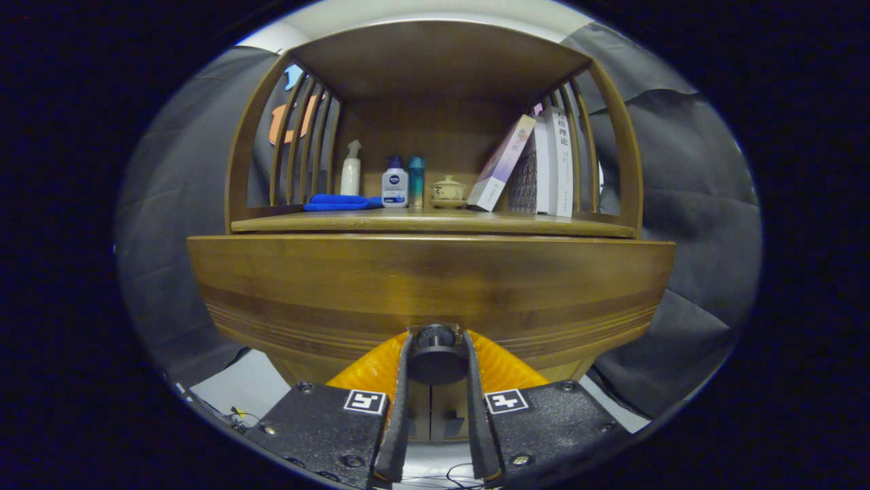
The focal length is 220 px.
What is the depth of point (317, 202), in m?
0.37
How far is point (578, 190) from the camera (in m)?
0.34
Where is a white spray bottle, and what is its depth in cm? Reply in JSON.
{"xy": [351, 169], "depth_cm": 44.8}
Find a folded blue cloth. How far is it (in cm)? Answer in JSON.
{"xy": [340, 202], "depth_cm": 37.5}
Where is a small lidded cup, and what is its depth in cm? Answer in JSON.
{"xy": [448, 188], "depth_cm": 44.3}
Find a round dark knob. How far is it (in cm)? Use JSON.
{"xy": [436, 353], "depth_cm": 9.9}
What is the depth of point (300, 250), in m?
0.12
